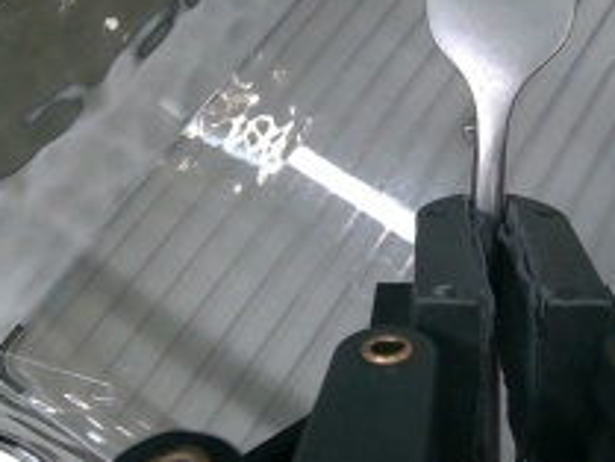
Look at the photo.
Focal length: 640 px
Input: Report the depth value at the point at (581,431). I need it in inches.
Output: 2.8 in
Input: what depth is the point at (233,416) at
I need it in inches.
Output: 6.7 in
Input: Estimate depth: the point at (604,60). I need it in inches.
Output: 7.3 in
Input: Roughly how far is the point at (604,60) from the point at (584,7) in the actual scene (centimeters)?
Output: 2.1 cm
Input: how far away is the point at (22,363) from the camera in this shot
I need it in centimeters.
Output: 18.3 cm
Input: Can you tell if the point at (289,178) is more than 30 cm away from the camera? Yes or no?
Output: No
